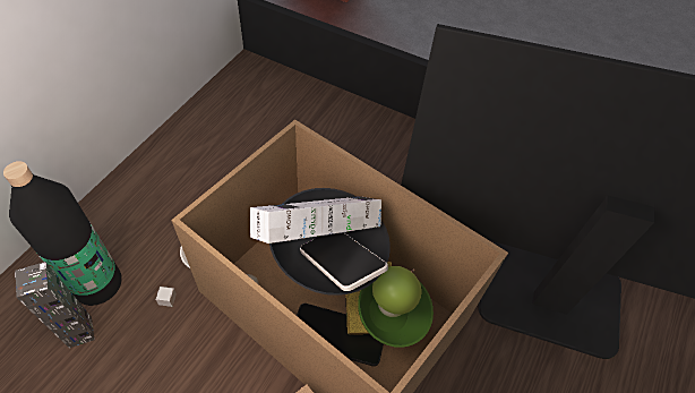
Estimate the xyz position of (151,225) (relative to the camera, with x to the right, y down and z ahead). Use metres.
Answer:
(-0.374, 0.056, 0.966)

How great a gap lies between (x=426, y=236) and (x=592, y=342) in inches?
13.04

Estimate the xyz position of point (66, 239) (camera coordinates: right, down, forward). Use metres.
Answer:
(-0.403, 0.061, 0.715)

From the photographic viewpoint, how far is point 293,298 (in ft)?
2.921

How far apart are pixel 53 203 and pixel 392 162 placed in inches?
25.38

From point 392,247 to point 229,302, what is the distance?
0.930ft

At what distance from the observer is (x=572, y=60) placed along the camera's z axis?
0.578 meters

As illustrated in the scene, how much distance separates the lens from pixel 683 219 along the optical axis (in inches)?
27.56

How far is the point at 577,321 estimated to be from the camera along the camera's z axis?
89.1 cm

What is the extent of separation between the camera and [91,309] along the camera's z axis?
0.856 meters

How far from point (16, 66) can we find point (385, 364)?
0.731m

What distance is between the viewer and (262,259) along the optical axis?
93.2 cm

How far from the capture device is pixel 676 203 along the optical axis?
684 millimetres

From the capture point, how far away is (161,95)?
3.557ft

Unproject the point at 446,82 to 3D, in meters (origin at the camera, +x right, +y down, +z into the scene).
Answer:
(0.116, -0.135, 0.645)

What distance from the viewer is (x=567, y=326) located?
2.900 ft
